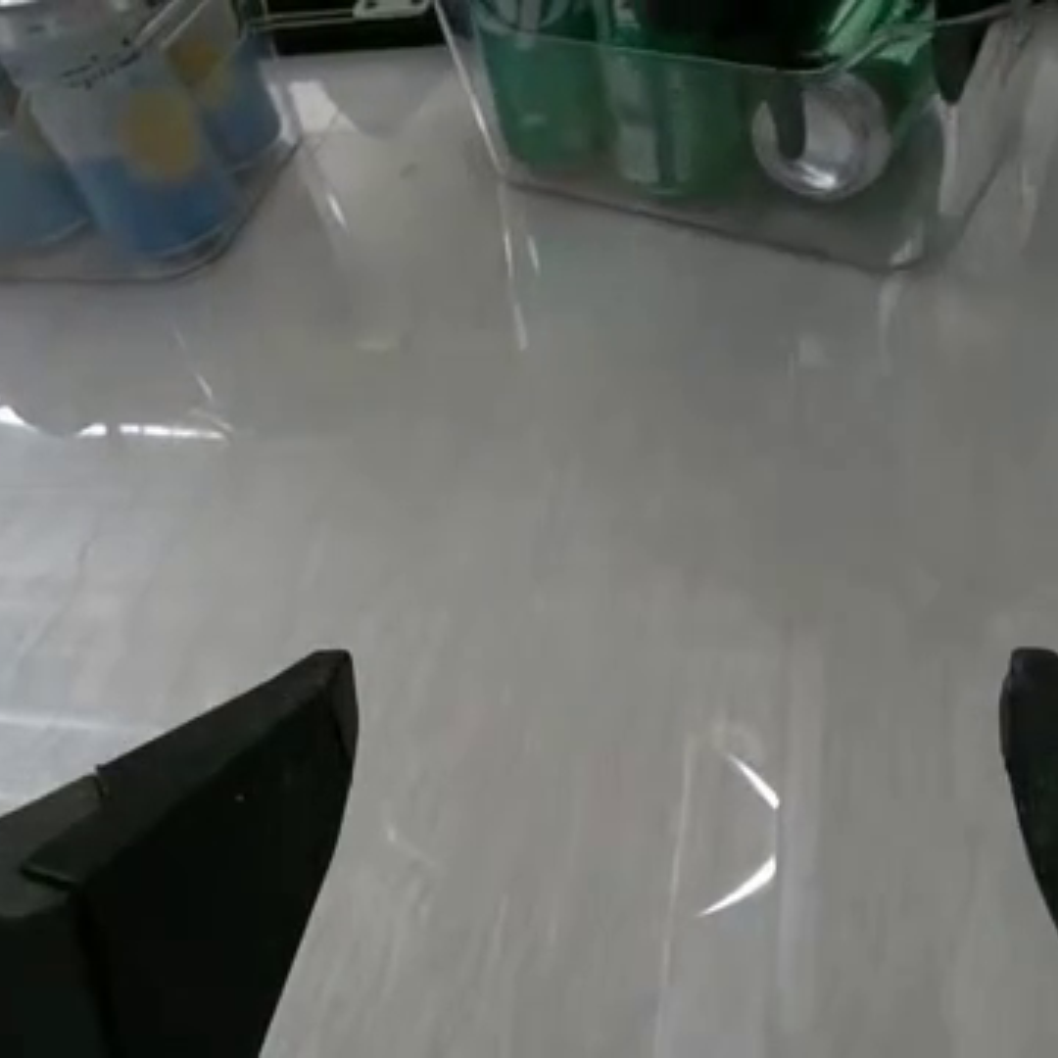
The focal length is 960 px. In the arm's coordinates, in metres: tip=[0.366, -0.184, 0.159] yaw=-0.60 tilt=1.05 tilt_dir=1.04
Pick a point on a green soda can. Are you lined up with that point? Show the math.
Green soda can: pixel (565, 130)
Where the gripper would land if lowered vertically: (725, 1041)
Error right in the picture ≈ -0.041 m
Error up in the picture ≈ 0.382 m
Picture right, in the arm's axes = (cos(yaw), sin(yaw)) = (cos(-0.60), sin(-0.60)) = (0.825, -0.565)
Picture up, in the arm's axes = (-sin(yaw), cos(yaw)) = (0.565, 0.825)
Move = error right * picture right + error up * picture up = -0.041 * (0.825, -0.565) + 0.382 * (0.565, 0.825) = (0.182, 0.338) m
New position = tip + move = (0.366, -0.184) + (0.182, 0.338) = (0.548, 0.154) m
Length of the move = sqrt(0.182^2 + 0.338^2) = 0.384 m
Lined up (within 0.02 m)? 0.384 >= 0.02, so no
